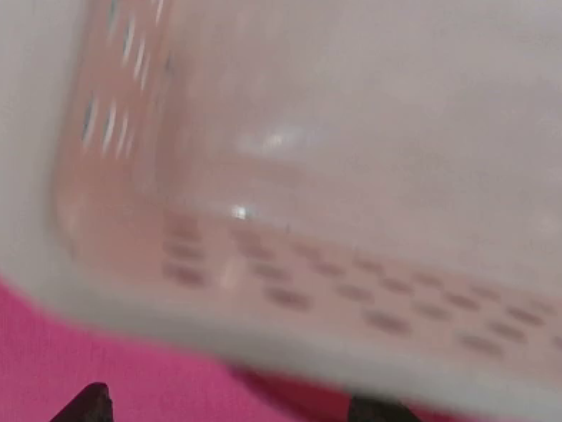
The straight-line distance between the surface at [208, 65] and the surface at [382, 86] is 2in.
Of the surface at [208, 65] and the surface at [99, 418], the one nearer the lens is the surface at [99, 418].
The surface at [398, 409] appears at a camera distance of 3in.
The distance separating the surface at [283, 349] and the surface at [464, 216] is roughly 4in.
